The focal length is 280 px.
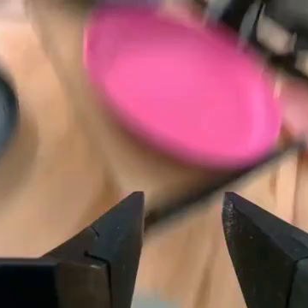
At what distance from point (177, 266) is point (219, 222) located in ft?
0.340

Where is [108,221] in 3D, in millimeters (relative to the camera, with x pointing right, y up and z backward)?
(-13, -18, -76)

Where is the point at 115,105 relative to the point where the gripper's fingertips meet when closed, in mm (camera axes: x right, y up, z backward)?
(-44, 60, -120)

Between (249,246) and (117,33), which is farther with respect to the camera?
(117,33)

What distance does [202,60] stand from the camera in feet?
1.054

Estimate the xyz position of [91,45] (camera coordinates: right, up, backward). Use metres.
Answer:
(-0.054, 0.094, -0.240)

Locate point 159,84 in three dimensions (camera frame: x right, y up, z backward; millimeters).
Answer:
(6, 69, -276)

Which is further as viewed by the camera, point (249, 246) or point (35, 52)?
point (35, 52)

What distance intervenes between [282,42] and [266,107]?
0.601 metres

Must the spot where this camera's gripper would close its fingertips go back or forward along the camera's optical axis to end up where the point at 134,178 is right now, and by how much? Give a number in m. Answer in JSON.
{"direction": "forward", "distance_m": 0.113}

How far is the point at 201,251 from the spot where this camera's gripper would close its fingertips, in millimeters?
300

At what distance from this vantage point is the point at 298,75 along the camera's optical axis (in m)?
0.725

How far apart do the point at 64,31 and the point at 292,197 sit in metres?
0.475

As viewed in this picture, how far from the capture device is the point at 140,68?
27.4 centimetres

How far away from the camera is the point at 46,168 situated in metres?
0.347

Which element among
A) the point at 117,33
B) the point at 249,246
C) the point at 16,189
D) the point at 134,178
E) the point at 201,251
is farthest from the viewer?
the point at 201,251

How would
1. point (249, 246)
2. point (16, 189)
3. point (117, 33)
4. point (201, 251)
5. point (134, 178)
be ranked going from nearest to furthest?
point (249, 246), point (134, 178), point (117, 33), point (16, 189), point (201, 251)

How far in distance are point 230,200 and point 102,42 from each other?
210 millimetres

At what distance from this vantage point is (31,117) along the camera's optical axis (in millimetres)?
372

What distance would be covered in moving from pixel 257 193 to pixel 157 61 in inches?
12.24

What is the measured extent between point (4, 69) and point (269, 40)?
0.654 m

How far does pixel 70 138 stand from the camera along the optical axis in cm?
38.2

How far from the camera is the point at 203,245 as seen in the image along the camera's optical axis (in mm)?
387

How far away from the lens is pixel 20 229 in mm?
301

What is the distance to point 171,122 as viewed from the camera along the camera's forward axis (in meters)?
0.251

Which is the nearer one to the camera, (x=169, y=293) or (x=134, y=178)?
(x=134, y=178)

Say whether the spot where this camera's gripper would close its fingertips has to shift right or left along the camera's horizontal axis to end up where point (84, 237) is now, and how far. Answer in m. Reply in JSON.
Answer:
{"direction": "left", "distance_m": 0.030}
